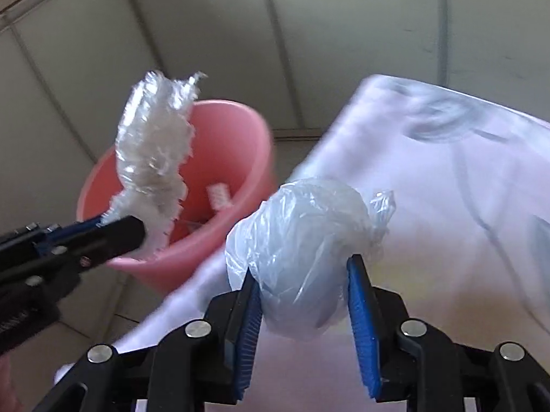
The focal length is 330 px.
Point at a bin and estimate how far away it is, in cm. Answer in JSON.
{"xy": [245, 144], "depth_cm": 38.8}
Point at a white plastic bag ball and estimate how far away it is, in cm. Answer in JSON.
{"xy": [304, 252], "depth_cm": 10.5}
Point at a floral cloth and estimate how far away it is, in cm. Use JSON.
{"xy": [493, 203], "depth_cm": 22.2}
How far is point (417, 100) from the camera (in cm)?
30.0
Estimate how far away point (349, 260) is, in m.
0.110
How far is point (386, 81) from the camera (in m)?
0.324
